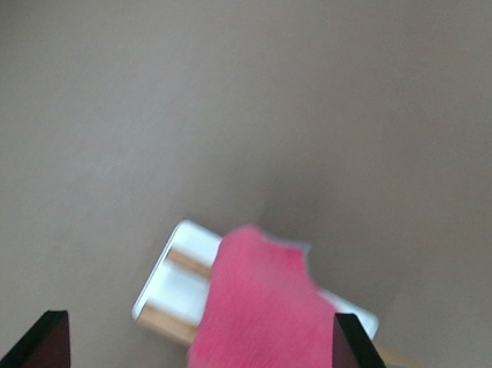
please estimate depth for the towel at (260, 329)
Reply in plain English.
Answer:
The towel at (260, 329) sits about 326 millimeters away.
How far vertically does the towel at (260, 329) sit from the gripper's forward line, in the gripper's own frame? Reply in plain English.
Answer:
About 82 millimeters down.
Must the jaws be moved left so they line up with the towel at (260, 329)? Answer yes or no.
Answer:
no
